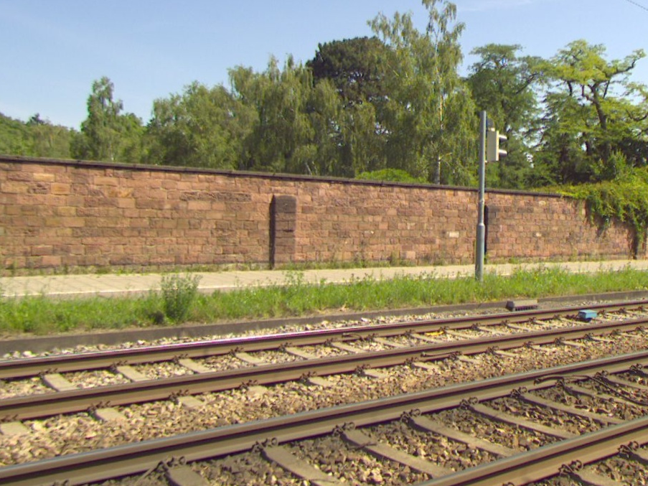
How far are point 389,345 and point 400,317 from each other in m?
1.68

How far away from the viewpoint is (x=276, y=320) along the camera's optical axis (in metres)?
9.35

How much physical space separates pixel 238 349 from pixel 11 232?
6.96 meters

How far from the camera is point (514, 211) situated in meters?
20.7

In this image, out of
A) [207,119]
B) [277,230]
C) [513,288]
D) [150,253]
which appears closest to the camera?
[513,288]

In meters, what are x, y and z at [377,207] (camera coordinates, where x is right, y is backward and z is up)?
(1.37, -17.73, 0.85)

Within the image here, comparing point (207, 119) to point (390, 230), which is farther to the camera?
point (207, 119)

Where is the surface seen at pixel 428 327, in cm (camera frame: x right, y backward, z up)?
(144, -975, -112)

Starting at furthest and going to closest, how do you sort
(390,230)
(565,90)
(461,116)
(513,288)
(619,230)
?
(565,90)
(461,116)
(619,230)
(390,230)
(513,288)

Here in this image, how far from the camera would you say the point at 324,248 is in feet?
55.5

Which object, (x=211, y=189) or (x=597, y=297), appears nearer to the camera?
(x=597, y=297)

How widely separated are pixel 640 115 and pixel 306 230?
36623 millimetres

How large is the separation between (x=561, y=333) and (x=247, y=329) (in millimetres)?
4035

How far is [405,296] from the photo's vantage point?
11.0 metres

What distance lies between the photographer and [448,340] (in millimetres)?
7859

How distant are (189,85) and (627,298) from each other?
56.1 meters

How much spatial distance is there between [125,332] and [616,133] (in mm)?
41684

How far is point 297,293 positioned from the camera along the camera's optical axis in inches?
408

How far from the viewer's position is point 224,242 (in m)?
15.4

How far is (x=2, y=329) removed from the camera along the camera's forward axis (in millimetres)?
7848

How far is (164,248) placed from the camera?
14.7m

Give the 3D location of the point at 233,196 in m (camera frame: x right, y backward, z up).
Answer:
(-1.90, -15.54, 0.96)

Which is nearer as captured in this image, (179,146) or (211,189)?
(211,189)
